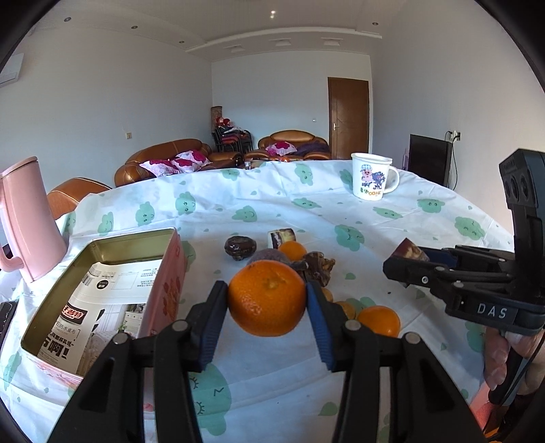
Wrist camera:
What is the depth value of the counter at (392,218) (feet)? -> 1.1
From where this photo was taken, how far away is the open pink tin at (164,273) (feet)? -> 0.6
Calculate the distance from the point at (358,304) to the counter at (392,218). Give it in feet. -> 0.8
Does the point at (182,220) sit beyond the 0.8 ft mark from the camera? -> Yep.
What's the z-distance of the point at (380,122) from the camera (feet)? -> 10.7
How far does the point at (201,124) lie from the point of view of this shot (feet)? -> 12.7
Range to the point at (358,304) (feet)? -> 0.6
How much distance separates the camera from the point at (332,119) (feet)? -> 12.5
